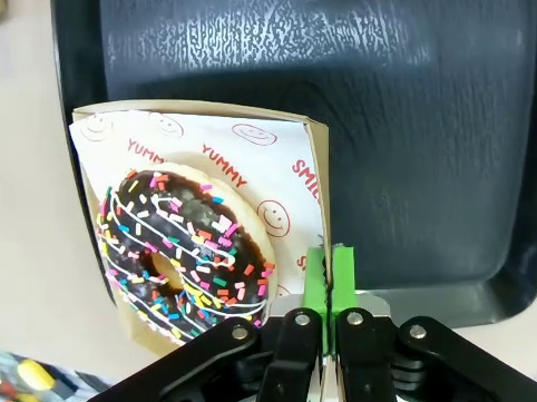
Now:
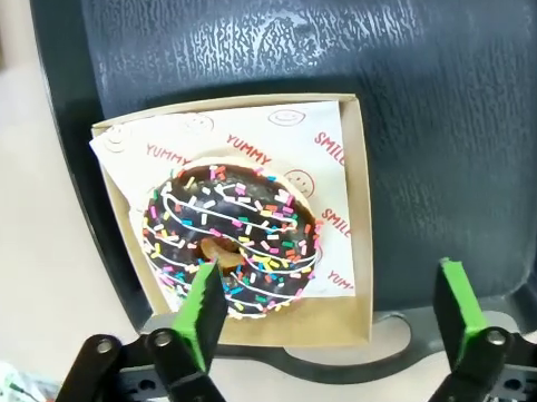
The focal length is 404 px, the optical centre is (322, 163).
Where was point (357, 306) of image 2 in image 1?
hidden
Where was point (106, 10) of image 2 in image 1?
out of view
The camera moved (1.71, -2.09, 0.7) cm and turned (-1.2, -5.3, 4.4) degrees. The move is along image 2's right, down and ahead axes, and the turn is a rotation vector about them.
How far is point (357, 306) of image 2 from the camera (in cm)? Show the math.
In image 1: hidden, so can't triangulate
Depth ≈ 21.5 cm
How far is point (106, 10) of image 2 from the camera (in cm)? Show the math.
In image 1: out of view, so can't triangulate
Depth ≈ 18.8 cm
